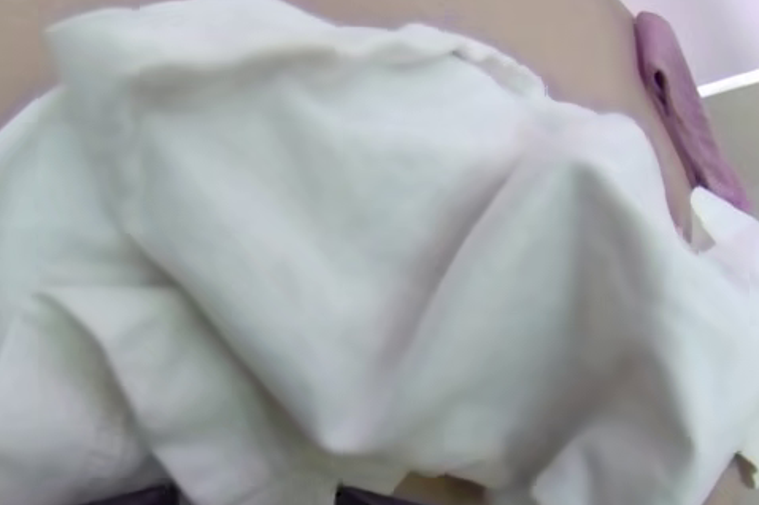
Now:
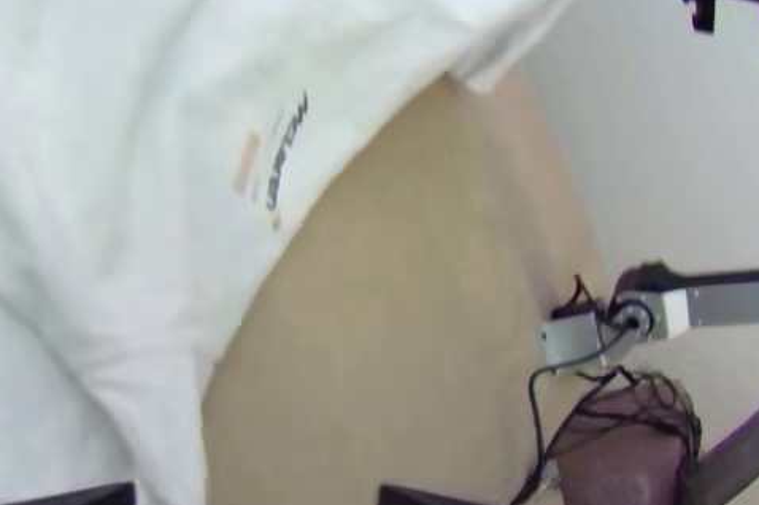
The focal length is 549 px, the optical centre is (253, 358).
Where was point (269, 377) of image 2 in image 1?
out of view
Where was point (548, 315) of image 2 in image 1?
out of view
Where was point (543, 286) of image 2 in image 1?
out of view
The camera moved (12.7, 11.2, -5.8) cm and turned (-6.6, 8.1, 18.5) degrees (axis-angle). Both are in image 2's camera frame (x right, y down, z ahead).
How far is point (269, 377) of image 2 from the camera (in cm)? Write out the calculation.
Match in image 1: out of view, so can't triangulate
Depth by eye: about 29.2 cm
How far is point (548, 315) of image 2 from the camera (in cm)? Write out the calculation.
Match in image 1: out of view, so can't triangulate
Depth by eye: about 52.3 cm
